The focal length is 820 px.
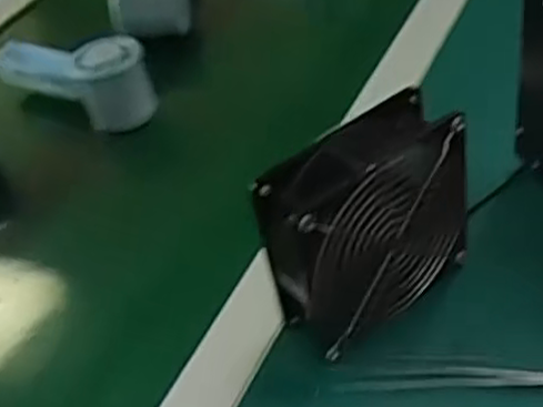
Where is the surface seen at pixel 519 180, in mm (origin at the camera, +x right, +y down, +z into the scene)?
(171, -16, 549)

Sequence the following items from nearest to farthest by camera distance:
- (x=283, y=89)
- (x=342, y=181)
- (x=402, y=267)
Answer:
(x=342, y=181) < (x=402, y=267) < (x=283, y=89)

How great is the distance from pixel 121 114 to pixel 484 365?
1.279 feet

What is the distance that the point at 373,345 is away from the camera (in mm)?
461

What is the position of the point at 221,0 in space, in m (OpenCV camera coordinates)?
(-0.054, -0.225, 0.919)

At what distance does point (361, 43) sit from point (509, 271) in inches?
19.52

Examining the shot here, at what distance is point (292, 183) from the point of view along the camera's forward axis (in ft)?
1.408

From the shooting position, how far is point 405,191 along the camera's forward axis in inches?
16.97

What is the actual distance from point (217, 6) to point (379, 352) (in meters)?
0.566

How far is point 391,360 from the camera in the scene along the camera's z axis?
17.89 inches

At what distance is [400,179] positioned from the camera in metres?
0.426

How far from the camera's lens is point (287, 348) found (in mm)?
477

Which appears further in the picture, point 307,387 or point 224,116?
point 224,116

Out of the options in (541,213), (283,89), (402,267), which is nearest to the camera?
(402,267)

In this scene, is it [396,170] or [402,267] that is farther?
[402,267]

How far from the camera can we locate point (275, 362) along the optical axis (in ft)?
1.553

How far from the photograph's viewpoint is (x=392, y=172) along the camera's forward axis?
1.379 ft

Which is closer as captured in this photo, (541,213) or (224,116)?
(541,213)

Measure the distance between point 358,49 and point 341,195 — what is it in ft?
1.821

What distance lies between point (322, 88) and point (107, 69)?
357mm

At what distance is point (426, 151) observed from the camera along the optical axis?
0.430 metres

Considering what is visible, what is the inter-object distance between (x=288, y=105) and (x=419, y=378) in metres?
0.582

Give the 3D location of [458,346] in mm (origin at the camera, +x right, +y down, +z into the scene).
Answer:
(106, 82, 456)
